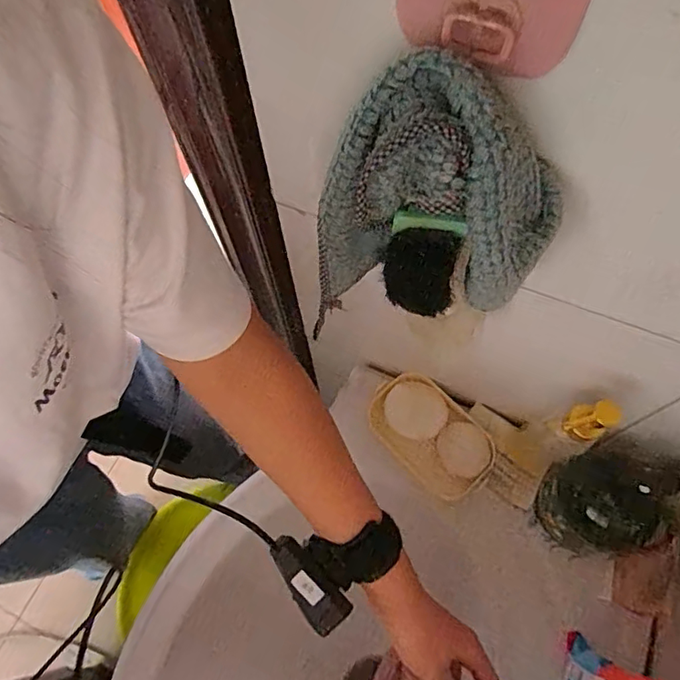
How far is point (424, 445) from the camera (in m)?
0.54
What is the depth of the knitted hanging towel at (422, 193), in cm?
27.2
